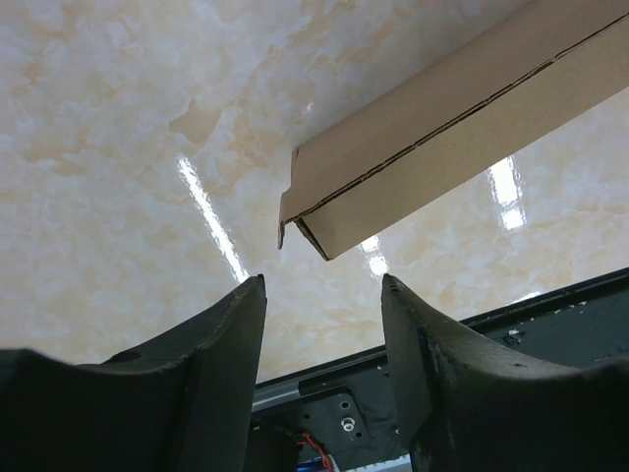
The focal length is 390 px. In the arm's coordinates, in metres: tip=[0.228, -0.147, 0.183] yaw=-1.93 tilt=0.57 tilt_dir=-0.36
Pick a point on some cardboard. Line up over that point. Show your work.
Cardboard: at (555, 59)
Spot straight below the gripper: (322, 252)
Error right in the picture ≈ 0.095 m
Error up in the picture ≈ 0.085 m
Picture right, in the arm's axes = (cos(yaw), sin(yaw)) = (cos(-1.93), sin(-1.93)) = (-0.352, -0.936)
Picture up, in the arm's axes = (-sin(yaw), cos(yaw)) = (0.936, -0.352)
Move = error right × picture right + error up × picture up = 0.095 × (-0.352, -0.936) + 0.085 × (0.936, -0.352) = (0.046, -0.119) m
Target = tip + move = (0.228, -0.147) + (0.046, -0.119) = (0.274, -0.266) m
Distance to move = √(0.046² + (-0.119)²) = 0.128 m
Lined up before moving (within 0.02 m)? 0.128 ≥ 0.02, so no
